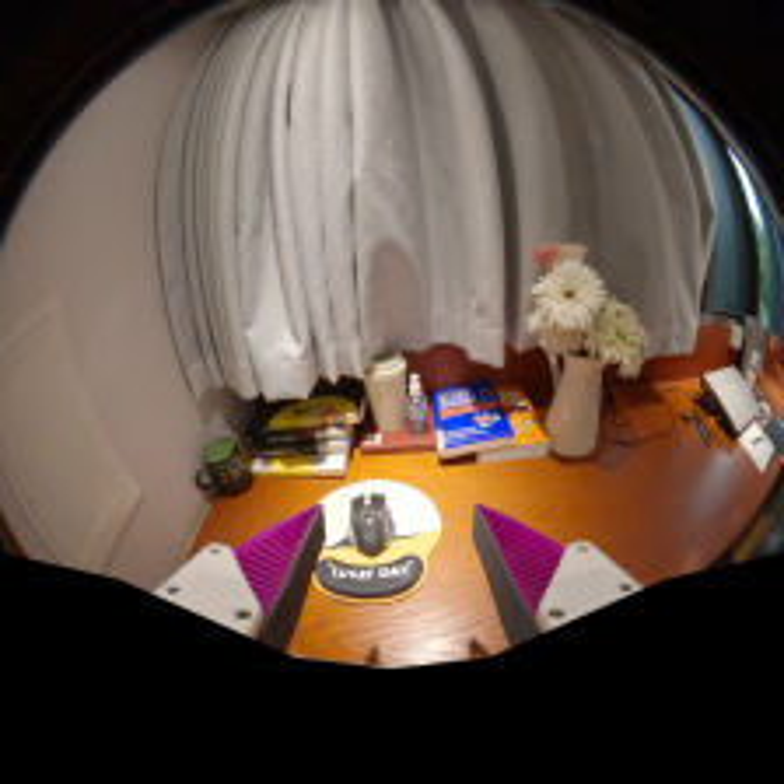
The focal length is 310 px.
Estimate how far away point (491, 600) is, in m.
0.331
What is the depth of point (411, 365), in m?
0.704
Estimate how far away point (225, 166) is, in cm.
33.6
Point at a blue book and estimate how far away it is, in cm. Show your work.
Pixel: (470, 418)
Edges: (437, 424), (502, 411)
Span in pixels = sqrt((502 - 437)^2 + (424 - 411)^2) = 66 px
Actual span: about 13.8 cm
Depth = focal length * actual span / span in pixels = 310 * 13.8 / 66 = 64.8 cm
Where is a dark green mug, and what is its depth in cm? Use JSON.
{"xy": [225, 470], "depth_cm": 52.1}
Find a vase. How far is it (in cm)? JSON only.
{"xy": [572, 414], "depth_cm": 50.5}
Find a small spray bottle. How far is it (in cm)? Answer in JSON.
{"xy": [418, 404], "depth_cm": 59.1}
